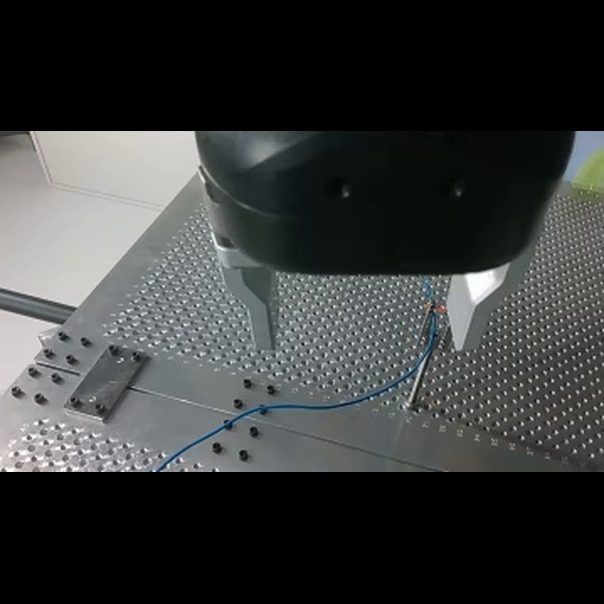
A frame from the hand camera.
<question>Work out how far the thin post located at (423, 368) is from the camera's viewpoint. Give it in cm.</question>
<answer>62.3 centimeters.</answer>
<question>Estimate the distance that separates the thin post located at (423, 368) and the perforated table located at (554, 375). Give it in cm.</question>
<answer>18.2 centimeters.</answer>
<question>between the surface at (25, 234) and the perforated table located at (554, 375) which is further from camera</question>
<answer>The surface at (25, 234).</answer>
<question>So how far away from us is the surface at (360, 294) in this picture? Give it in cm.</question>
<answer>74.4 centimeters.</answer>
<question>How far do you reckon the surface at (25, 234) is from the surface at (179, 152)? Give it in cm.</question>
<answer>64.3 centimeters.</answer>
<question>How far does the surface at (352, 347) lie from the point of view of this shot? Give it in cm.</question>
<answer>67.1 centimeters.</answer>
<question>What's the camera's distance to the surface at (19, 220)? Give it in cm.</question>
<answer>196.7 centimeters.</answer>
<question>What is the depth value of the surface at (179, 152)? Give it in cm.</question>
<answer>181.7 centimeters.</answer>
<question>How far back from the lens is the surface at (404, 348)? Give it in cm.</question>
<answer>67.2 centimeters.</answer>
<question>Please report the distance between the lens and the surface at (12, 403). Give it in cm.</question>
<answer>58.7 centimeters.</answer>
